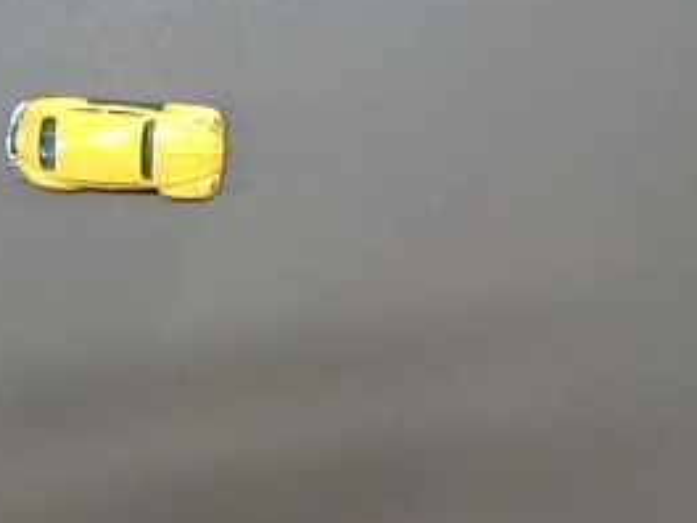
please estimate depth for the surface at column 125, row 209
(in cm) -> 53.3 cm
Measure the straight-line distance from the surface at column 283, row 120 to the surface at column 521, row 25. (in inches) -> 5.1 in
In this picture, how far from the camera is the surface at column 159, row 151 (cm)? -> 50.3 cm
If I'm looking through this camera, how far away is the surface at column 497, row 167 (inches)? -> 21.9 in
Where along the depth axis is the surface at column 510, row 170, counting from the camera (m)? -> 0.557 m
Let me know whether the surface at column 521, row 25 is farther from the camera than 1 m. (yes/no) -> no
